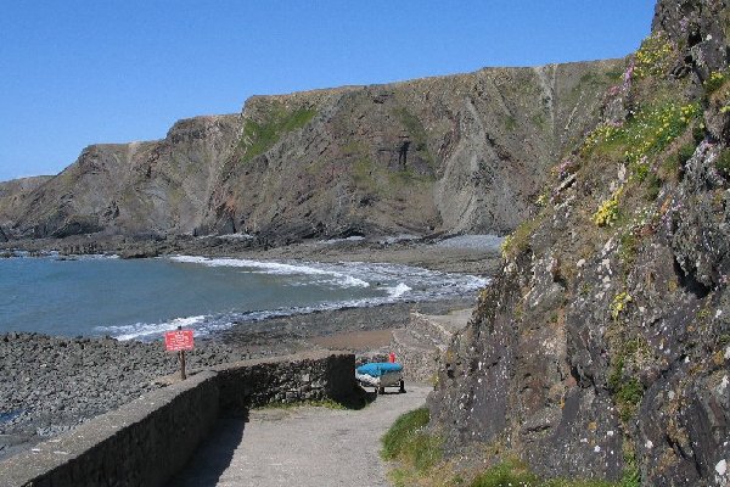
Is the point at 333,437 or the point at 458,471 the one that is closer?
the point at 458,471

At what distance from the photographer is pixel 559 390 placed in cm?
844

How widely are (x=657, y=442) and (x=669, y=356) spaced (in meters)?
0.71

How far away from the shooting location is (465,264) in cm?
7862

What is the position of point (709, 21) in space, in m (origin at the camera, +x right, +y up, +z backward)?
(3.50, 2.25, -8.00)

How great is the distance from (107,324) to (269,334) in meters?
11.6

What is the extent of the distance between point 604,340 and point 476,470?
253 cm

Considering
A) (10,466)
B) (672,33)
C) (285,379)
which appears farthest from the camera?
(285,379)

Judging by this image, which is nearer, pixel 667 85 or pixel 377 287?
pixel 667 85

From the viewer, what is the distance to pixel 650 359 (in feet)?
22.1

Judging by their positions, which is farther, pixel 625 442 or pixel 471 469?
pixel 471 469

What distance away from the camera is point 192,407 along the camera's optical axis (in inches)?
478

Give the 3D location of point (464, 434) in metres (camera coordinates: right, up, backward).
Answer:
(1.31, -2.51, -10.38)

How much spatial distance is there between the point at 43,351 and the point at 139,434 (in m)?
29.2

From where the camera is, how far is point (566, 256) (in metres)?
9.24

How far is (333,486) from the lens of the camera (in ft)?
34.9

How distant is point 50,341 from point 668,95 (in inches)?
1341

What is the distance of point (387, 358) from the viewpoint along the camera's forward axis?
28688mm

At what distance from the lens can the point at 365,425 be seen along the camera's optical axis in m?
15.6

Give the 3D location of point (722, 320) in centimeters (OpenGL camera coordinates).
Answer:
(258, -56, -569)

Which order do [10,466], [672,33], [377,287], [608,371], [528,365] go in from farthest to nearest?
1. [377,287]
2. [672,33]
3. [528,365]
4. [608,371]
5. [10,466]

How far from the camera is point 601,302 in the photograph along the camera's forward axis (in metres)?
7.88

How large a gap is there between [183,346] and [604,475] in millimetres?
10267
